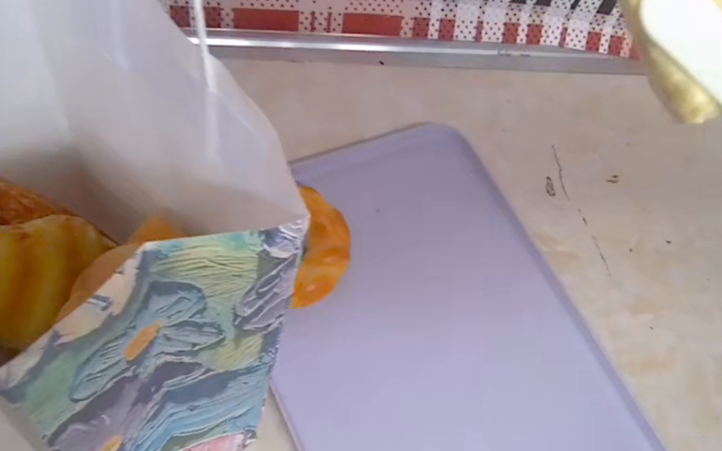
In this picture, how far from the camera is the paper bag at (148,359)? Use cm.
25.5
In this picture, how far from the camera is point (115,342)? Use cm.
22.1
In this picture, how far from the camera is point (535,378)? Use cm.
50.1
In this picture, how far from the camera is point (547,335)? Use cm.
52.4
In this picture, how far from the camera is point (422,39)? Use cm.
73.1
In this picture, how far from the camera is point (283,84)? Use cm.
61.6
